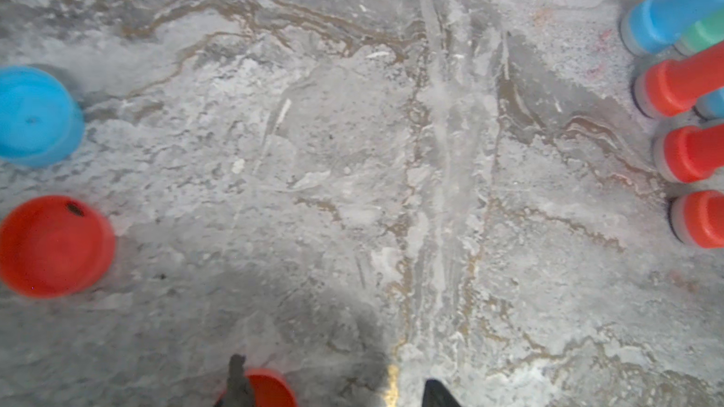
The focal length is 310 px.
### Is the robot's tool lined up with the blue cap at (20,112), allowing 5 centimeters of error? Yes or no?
no

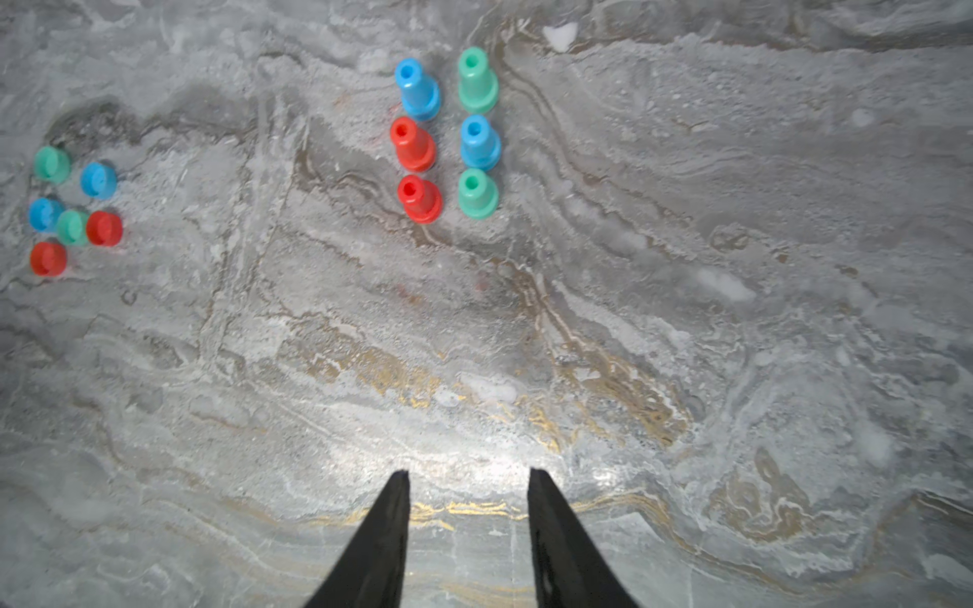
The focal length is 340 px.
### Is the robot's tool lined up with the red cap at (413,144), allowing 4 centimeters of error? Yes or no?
no

